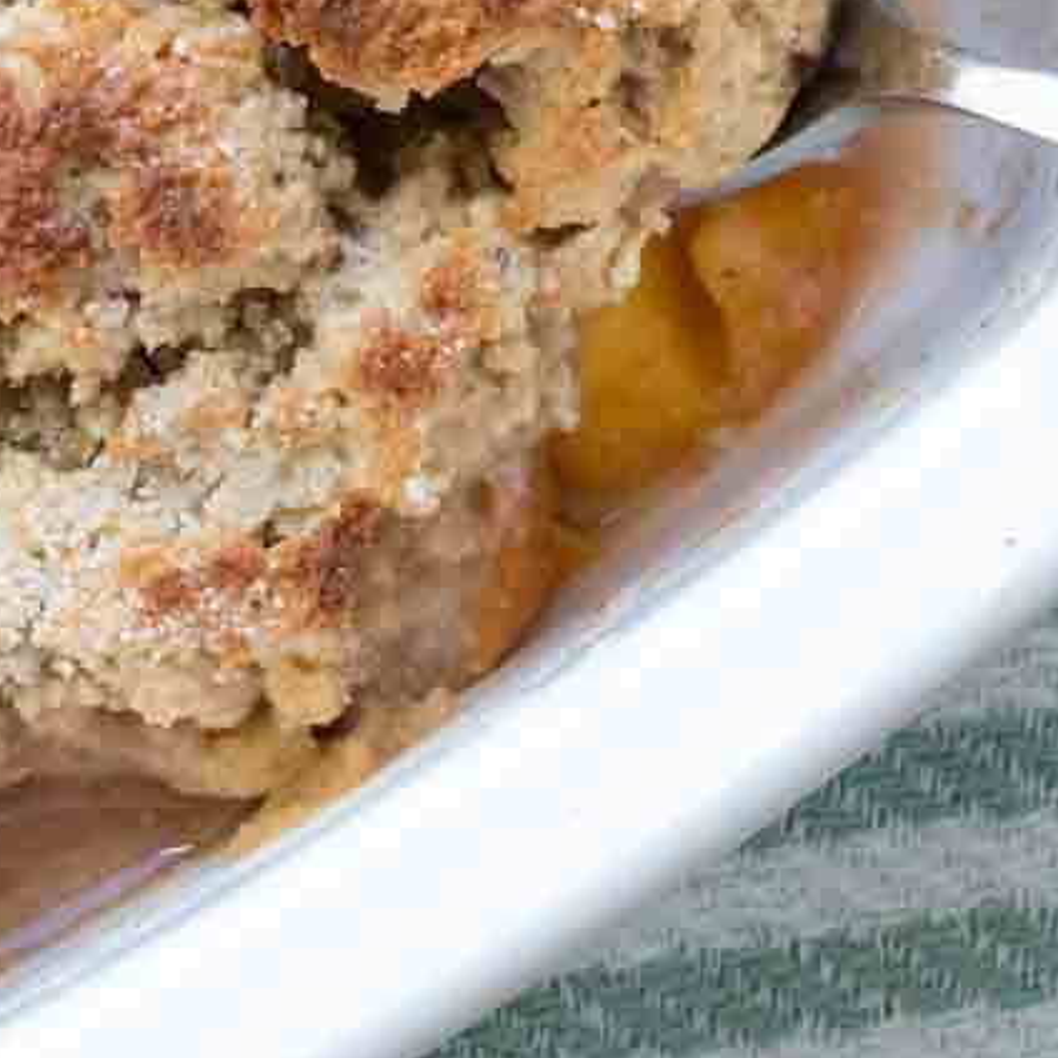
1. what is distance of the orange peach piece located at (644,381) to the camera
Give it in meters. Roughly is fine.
0.50 meters
